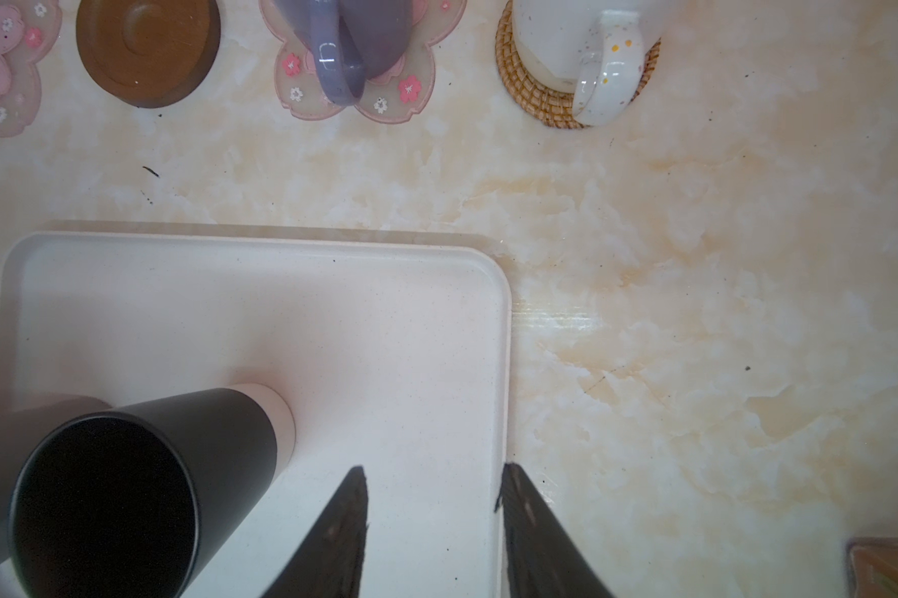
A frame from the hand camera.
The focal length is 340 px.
Lining up with the black cup at pixel column 92, row 508 — what's the left/right and up/down move for the gripper in millimetres?
165 mm left, 73 mm down
How far the fingers are from the speckled white mug in millimetres?
199 mm
Measure the gap from the fingertips to the rattan coaster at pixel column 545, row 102. Give it in millimetres.
231 mm
What's the sideways correction so the jaws line up with the handle at pixel column 612, row 66 in millimetres?
76 mm right
